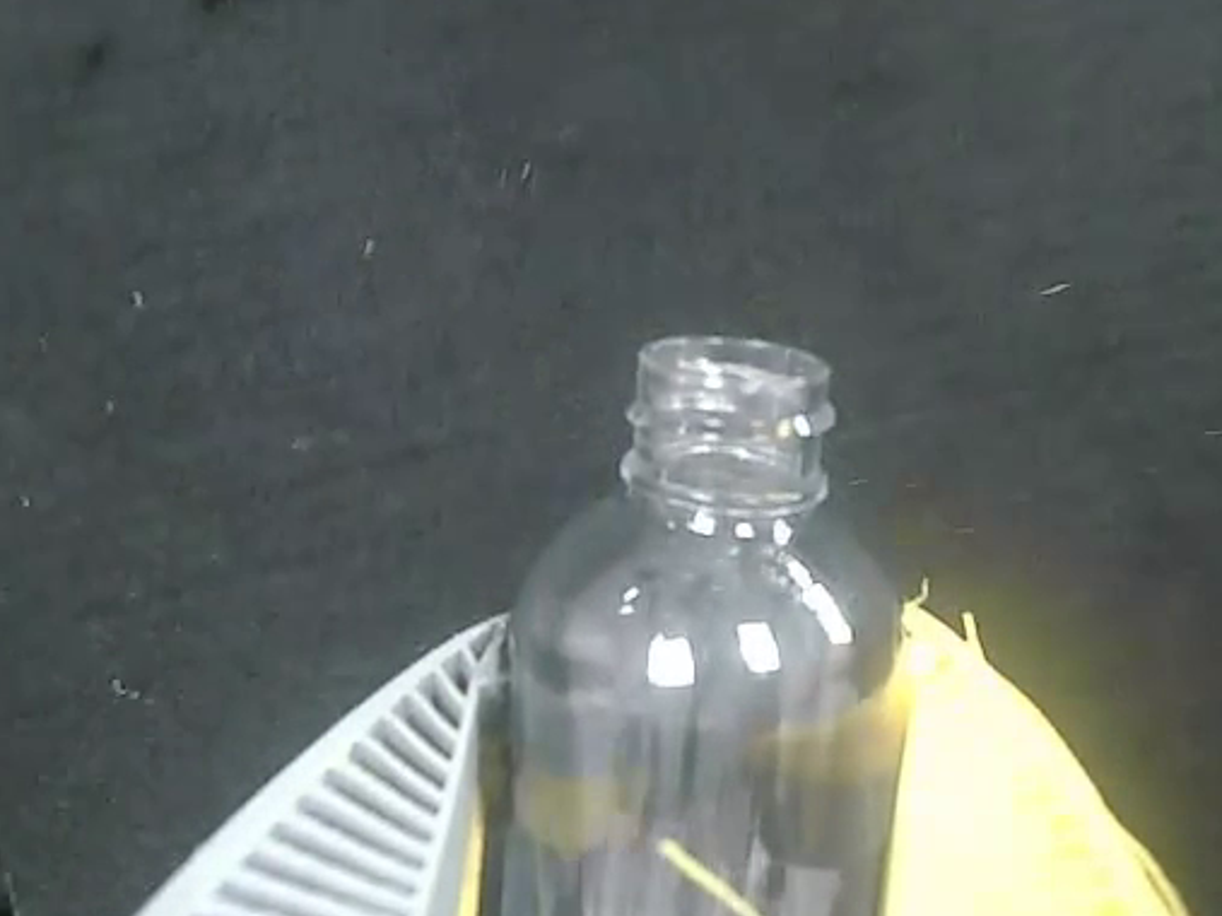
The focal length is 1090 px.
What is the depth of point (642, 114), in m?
0.208
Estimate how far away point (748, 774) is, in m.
0.103
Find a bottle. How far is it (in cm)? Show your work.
Position in the image: (707, 632)
Edge pixels: (511, 707), (899, 720)
Size in pixels = sqrt((899 - 511)^2 + (720 - 707)^2) = 388 px
True size: about 3.9 cm
Distance = focal length * true size / size in pixels = 1090 * 3.9 / 388 = 11.0 cm
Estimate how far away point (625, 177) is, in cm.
20.7
